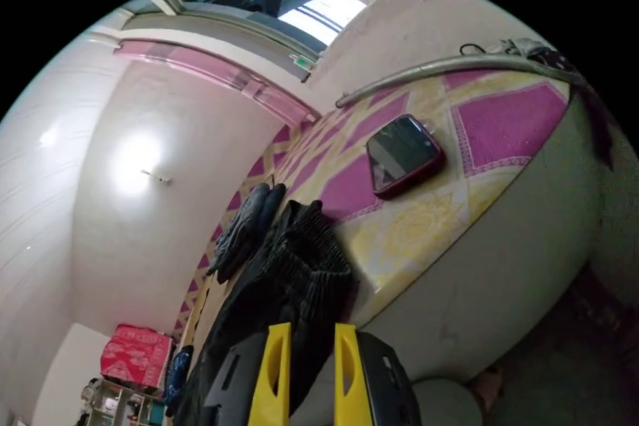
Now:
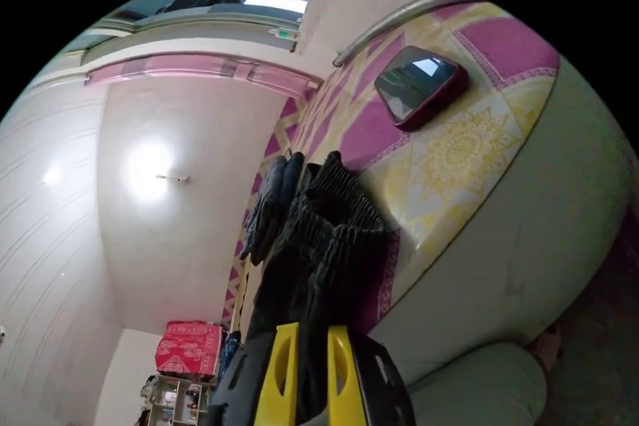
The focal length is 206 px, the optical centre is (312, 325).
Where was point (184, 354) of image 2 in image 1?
[130, 360]
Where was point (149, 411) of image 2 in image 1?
[88, 415]
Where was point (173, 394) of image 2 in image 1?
[114, 402]
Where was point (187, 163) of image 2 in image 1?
[173, 164]
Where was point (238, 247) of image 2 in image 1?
[202, 261]
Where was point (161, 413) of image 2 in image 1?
[100, 419]
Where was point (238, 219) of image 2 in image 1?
[207, 233]
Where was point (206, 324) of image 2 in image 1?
[157, 333]
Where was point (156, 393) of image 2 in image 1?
[97, 397]
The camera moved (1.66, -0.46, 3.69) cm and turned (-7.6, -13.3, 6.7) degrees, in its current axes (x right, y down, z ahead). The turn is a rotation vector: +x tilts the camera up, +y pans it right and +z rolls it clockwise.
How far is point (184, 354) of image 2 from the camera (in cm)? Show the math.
Match in image 1: (130, 360)
Lens distortion: too large to triangulate
Depth ~ 286.8 cm
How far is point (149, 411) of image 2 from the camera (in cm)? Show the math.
Match in image 1: (88, 415)
Lens distortion: too large to triangulate
Depth ~ 238.8 cm
